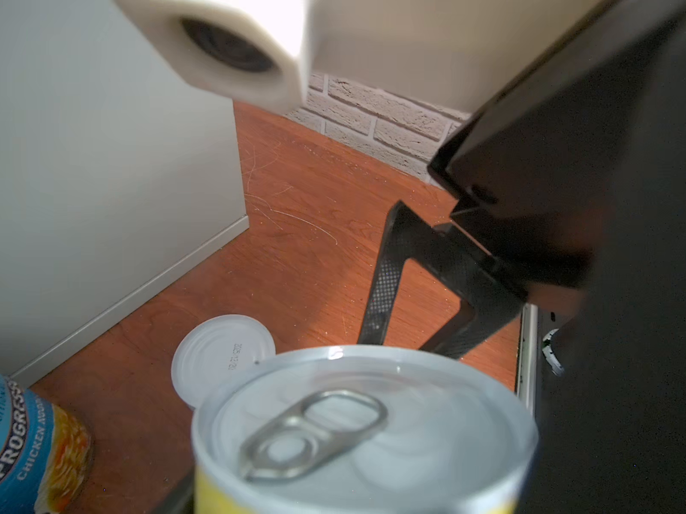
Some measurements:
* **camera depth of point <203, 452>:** 5.2 cm
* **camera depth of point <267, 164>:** 52.8 cm
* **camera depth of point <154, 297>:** 33.0 cm
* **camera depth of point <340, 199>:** 49.4 cm
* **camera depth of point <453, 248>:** 11.5 cm
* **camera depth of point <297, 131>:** 62.3 cm
